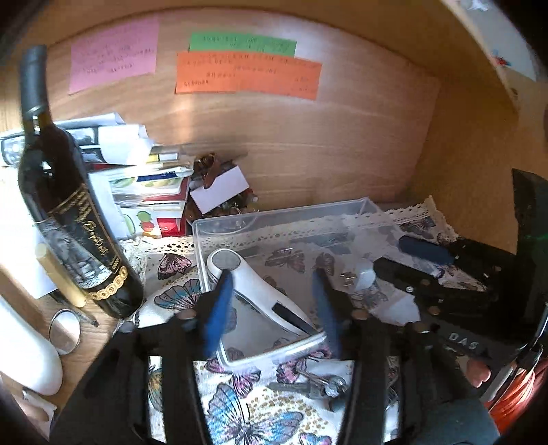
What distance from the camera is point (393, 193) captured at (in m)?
0.461

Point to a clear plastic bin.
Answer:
(284, 214)

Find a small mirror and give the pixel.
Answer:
(63, 329)

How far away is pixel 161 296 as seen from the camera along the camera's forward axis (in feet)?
0.668

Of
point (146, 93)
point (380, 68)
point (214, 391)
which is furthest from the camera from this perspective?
point (380, 68)

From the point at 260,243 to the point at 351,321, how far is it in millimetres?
229

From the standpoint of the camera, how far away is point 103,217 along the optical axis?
0.150 metres

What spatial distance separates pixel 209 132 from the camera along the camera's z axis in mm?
272

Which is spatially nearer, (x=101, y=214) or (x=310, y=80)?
(x=101, y=214)

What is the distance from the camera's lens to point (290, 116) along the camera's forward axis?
0.289 metres

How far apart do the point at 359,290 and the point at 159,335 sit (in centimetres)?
25.0

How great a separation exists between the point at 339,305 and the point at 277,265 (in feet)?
0.635

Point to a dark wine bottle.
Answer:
(69, 202)

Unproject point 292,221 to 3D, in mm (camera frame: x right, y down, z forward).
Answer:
(27, 0, 302)

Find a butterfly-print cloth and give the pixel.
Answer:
(247, 407)

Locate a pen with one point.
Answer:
[62, 277]

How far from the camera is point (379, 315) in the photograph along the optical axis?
0.224m

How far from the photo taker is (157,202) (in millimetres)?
199

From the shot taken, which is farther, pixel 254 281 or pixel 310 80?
pixel 310 80

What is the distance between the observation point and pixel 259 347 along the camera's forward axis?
18.6 cm

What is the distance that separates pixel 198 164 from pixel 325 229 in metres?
0.217

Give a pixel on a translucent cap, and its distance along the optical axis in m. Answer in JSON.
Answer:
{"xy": [365, 274], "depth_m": 0.233}

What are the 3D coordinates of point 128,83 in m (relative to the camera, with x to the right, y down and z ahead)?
(-0.194, -0.184, 0.183)
